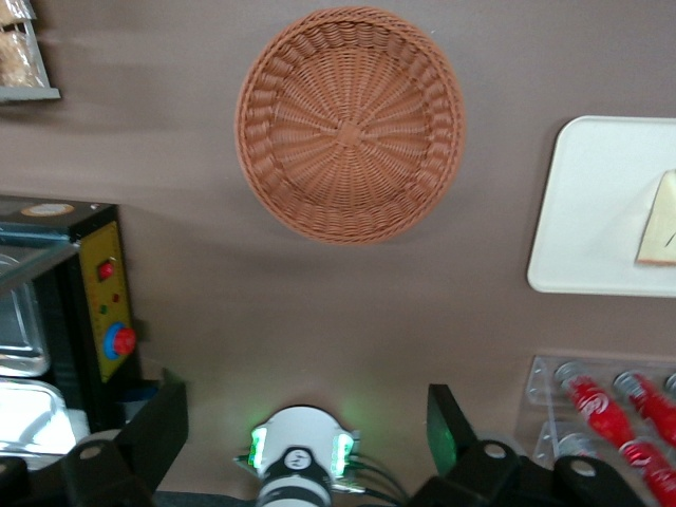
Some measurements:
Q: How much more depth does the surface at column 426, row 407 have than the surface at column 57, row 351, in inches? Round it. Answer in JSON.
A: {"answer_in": 7}
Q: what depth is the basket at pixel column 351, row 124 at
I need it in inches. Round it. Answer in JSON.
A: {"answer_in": 22}
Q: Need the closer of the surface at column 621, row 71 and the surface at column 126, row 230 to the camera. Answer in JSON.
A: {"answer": "surface at column 621, row 71"}
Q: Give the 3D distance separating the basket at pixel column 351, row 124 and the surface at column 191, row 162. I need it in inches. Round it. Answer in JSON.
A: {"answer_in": 9}
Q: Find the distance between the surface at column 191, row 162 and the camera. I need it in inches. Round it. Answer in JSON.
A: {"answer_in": 23}
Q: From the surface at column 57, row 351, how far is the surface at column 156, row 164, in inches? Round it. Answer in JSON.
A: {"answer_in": 12}
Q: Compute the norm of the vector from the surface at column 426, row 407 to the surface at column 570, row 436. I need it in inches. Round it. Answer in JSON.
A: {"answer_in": 9}
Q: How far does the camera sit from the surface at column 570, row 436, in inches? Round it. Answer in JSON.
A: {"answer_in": 26}
